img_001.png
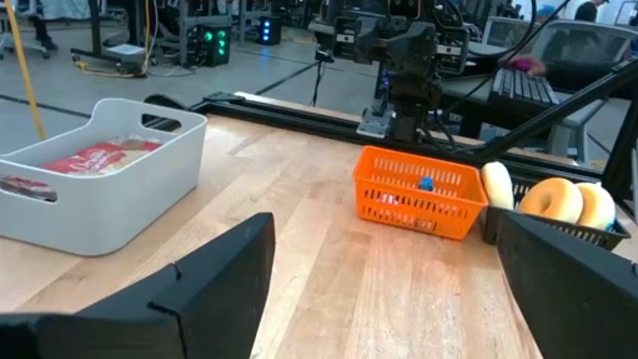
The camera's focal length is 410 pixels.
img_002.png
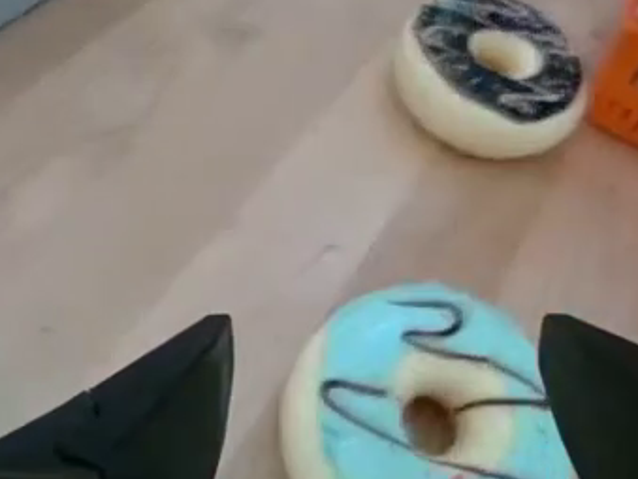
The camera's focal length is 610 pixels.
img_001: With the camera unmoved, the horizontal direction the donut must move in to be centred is left.
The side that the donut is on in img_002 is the right.
